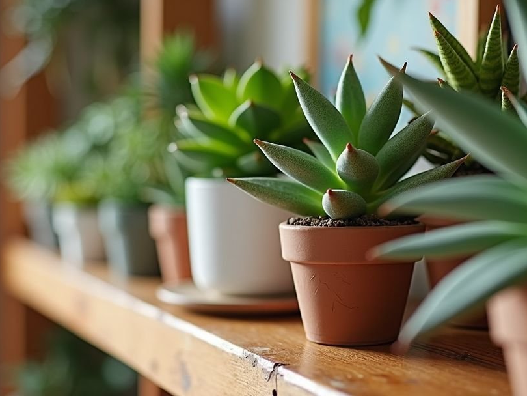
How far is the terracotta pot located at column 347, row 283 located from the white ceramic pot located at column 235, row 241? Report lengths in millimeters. 188
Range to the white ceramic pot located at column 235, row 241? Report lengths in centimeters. 107.8
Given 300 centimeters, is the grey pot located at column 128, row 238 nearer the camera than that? Yes.
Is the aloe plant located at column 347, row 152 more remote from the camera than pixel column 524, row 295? Yes.
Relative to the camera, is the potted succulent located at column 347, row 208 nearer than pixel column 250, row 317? Yes.
